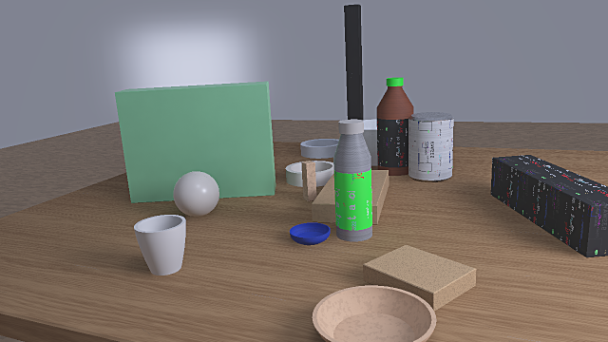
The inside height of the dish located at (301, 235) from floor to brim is 10 millimetres.
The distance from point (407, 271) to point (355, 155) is 159 millimetres.
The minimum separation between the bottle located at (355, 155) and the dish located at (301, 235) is 9 millimetres.
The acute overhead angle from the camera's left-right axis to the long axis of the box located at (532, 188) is 85 deg.
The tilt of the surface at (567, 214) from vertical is 0 deg.
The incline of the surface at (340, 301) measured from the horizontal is 57 deg.
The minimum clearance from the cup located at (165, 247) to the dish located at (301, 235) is 128 millimetres.
